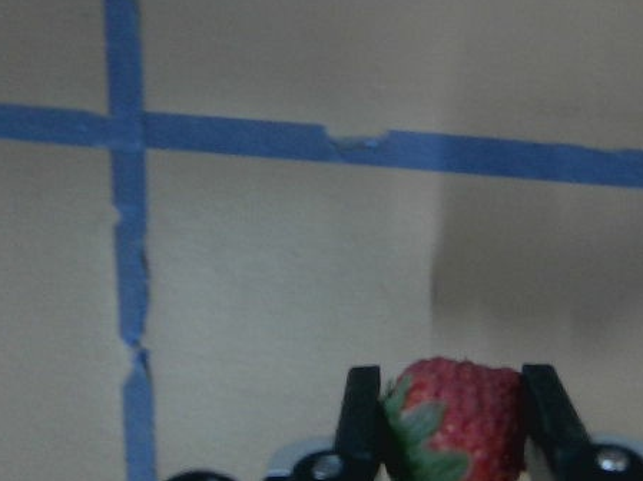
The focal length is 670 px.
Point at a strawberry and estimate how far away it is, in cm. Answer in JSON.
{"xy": [453, 413], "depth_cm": 13.2}
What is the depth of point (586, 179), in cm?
17.0
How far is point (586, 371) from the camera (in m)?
0.18
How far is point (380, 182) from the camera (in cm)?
17.5
